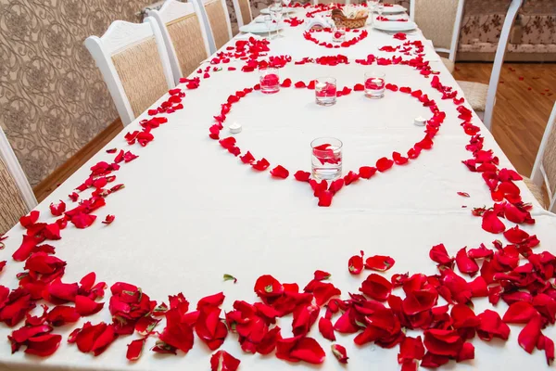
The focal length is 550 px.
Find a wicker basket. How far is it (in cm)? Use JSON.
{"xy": [347, 20], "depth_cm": 283.2}
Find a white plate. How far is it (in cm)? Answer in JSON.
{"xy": [259, 28], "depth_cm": 288.1}
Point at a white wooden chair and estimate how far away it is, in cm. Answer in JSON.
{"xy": [132, 65], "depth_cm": 210.3}
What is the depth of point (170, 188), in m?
1.471
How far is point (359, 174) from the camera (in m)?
1.470
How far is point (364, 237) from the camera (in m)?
1.294
